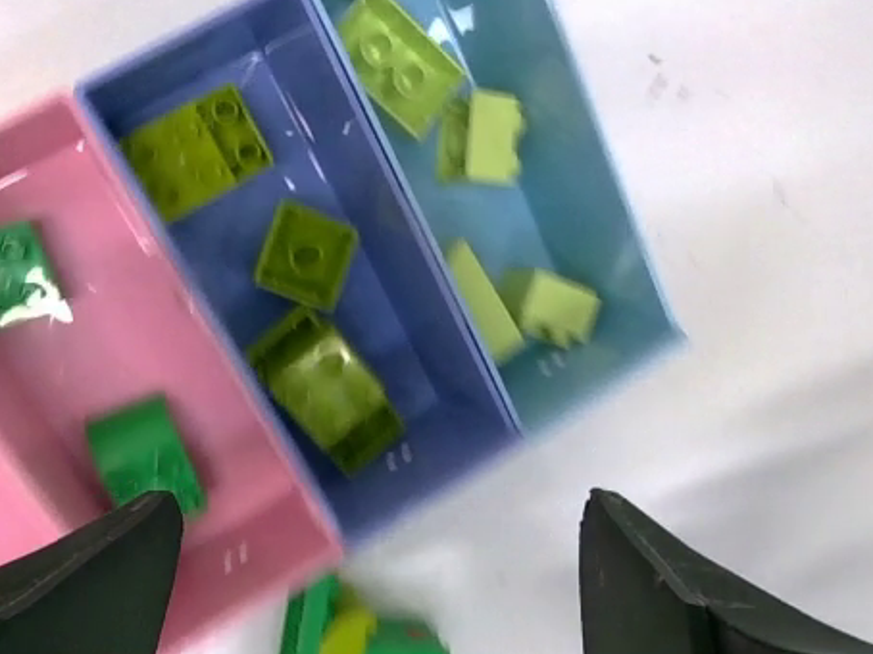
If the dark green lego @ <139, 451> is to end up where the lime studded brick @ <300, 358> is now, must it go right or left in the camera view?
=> right
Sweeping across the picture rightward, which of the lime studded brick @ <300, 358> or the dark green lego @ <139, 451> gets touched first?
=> the dark green lego
